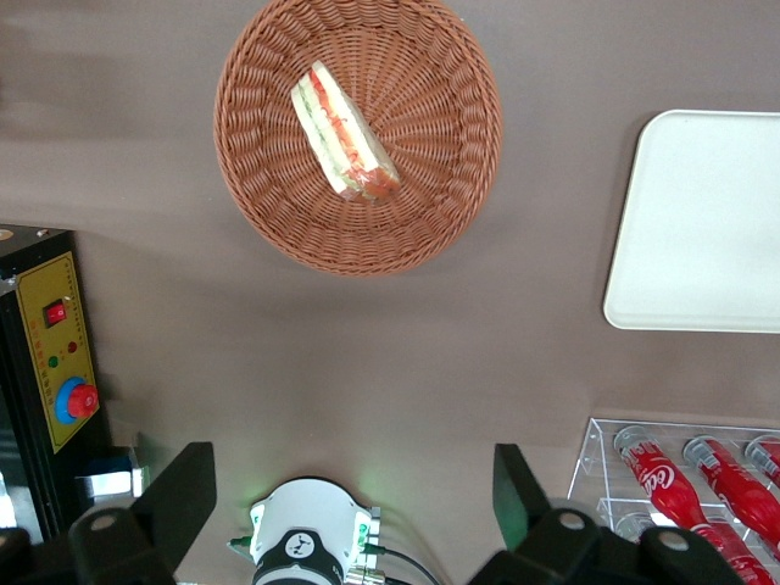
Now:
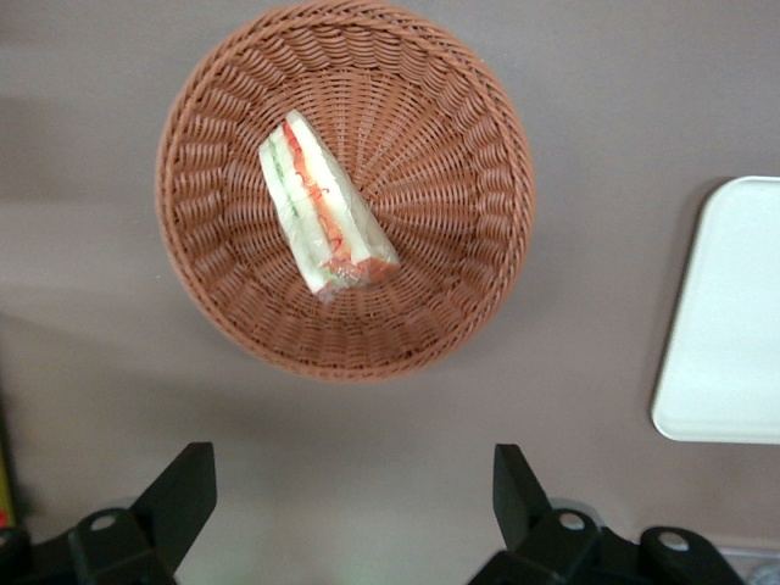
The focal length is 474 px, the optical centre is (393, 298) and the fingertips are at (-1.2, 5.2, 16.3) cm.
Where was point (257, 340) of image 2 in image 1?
[291, 244]
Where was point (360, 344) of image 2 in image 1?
[370, 248]
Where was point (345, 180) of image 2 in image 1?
[358, 114]
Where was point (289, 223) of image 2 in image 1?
[317, 145]
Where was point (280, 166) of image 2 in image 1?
[309, 104]
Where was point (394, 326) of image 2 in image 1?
[396, 234]
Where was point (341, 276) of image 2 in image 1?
[358, 180]
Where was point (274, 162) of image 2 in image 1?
[304, 101]
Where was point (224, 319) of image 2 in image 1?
[266, 227]
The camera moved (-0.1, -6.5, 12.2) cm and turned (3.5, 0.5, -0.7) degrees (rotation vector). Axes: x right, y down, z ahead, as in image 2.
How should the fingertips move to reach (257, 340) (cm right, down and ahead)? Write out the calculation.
Match in image 1: (291, 244)
Lens distortion: small
Without the rotation = (291, 244) rotated by (-3.5, -0.5, 0.7) degrees = (288, 272)
Disparity in y = 272 - 340 = -68 px
Pixels from centre = 272 - 298 = -26 px
Depth = (focal length * move down - pixels from centre * move ahead) / disparity = (474 * (-6.5) - (-26) * 12.2) / (-68) = (-3081 - (-317.2)) / (-68) = -2763.8 / (-68) = 40.6 cm
Right of the camera = (x - centre x) * depth / focal length = (257 - 393) * 40.6 / 474 = -11.6 cm
Down from the camera = (y - centre y) * depth / focal length = (340 - 298) * 40.6 / 474 = 3.6 cm
Offset = (right, down, depth) - fingertips = (-11.6, 3.6, 40.6) - (-1.2, 5.2, 16.3) = (-10.4, -1.6, 24.3) cm
Between the fingers? no
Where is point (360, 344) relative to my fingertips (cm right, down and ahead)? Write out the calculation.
Match in image 1: (370, 248)
Lens distortion: small
Without the rotation = (370, 248) rotated by (-3.5, -0.5, 0.7) degrees = (366, 277)
Disparity in y = 277 - 344 = -67 px
Pixels from centre = 277 - 298 = -21 px
Depth = (focal length * move down - pixels from centre * move ahead) / disparity = (474 * (-6.5) - (-21) * 12.2) / (-67) = (-3081 - (-256.2)) / (-67) = -2824.8 / (-67) = 42.2 cm
Right of the camera = (x - centre x) * depth / focal length = (360 - 393) * 42.2 / 474 = -2.9 cm
Down from the camera = (y - centre y) * depth / focal length = (344 - 298) * 42.2 / 474 = 4.1 cm
Offset = (right, down, depth) - fingertips = (-2.9, 4.1, 42.2) - (-1.2, 5.2, 16.3) = (-1.7, -1.1, 25.9) cm
Between the fingers? no
